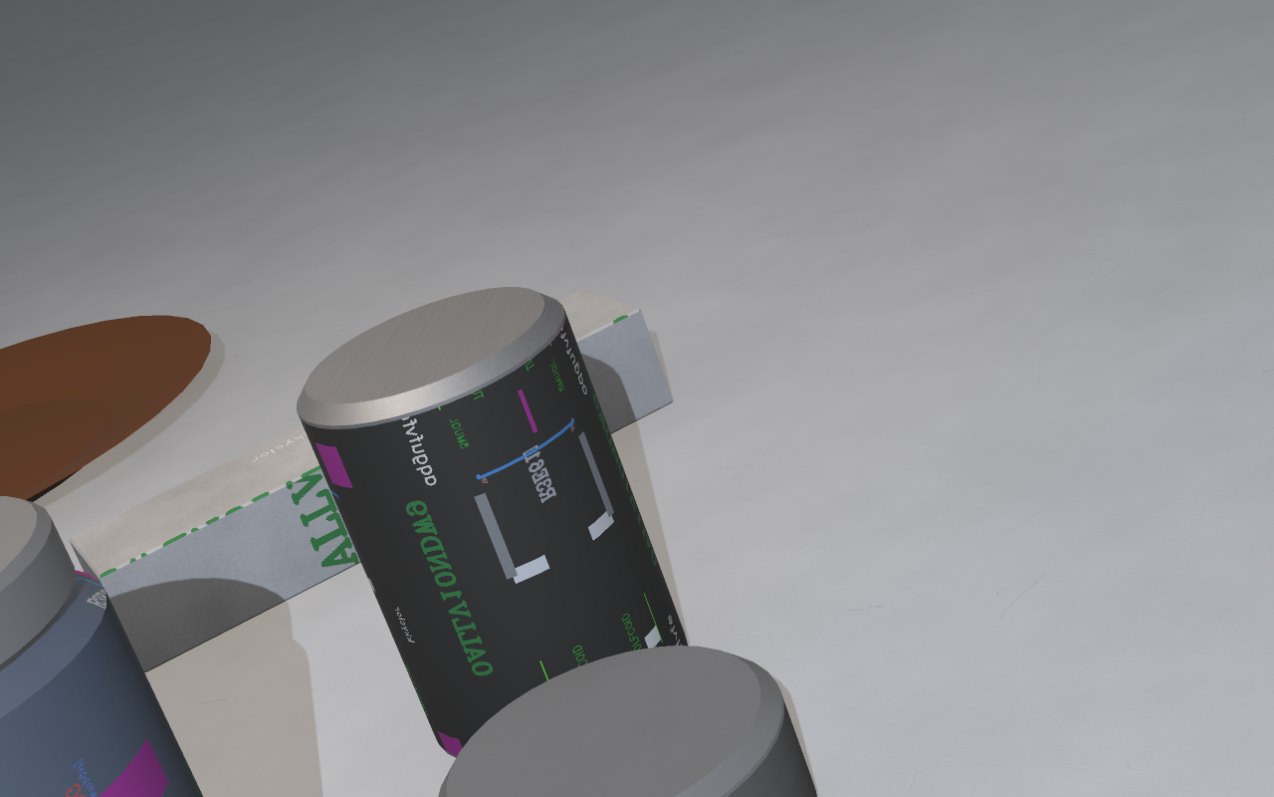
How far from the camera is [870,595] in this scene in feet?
2.018

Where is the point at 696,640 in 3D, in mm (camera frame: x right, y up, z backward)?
(16, -67, -625)

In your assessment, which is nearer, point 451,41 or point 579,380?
point 579,380

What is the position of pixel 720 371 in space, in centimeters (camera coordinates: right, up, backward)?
(3.0, 1.0, -80.6)

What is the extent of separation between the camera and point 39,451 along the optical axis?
978mm

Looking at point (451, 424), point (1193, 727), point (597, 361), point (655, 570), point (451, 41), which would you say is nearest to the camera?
point (1193, 727)

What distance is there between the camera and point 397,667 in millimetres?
672

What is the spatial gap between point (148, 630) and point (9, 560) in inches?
12.94

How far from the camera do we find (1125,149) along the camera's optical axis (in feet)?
2.882

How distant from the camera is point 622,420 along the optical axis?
78.6cm

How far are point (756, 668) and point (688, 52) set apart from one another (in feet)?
2.603

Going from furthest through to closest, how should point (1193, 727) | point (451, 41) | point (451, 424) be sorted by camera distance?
point (451, 41), point (451, 424), point (1193, 727)

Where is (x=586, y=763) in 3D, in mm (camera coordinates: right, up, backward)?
(-11, -83, -511)

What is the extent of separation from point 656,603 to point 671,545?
0.303 feet

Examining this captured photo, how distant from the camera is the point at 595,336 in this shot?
775 mm

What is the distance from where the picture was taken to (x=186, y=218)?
4.316ft

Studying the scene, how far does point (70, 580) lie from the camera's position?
0.420 meters

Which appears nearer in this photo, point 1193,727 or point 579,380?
point 1193,727

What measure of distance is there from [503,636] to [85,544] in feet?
0.764

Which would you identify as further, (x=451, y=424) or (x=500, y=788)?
(x=451, y=424)

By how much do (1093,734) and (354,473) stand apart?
0.191m

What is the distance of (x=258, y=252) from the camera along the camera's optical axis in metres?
1.186

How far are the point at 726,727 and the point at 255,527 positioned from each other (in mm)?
275
